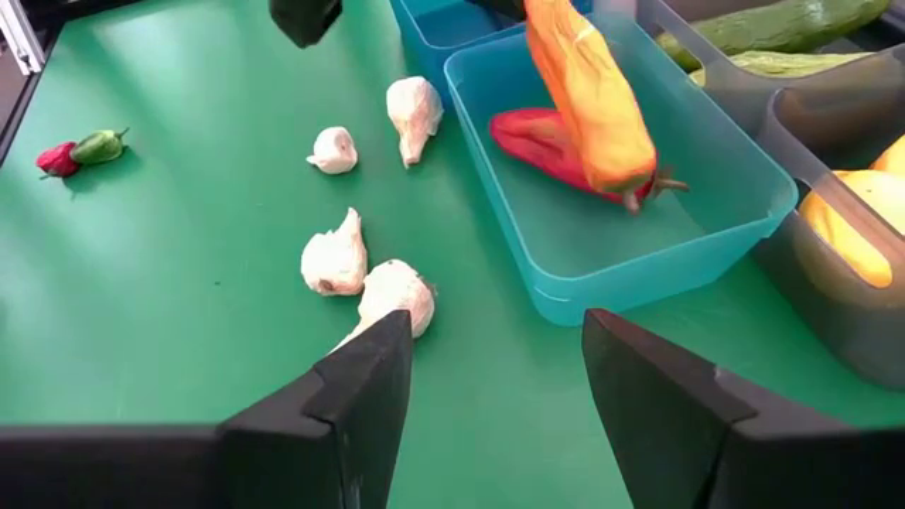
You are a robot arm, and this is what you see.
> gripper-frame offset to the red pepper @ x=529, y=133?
41 millimeters to the right, 24 millimeters up, 216 millimeters forward
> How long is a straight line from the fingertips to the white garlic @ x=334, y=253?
182 millimeters
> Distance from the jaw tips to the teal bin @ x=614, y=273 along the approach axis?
89 millimeters
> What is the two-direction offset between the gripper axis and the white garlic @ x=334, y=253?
80 millimeters to the left, 39 millimeters down
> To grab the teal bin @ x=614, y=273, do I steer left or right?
right
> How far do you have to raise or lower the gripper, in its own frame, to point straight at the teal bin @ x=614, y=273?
22 millimeters down
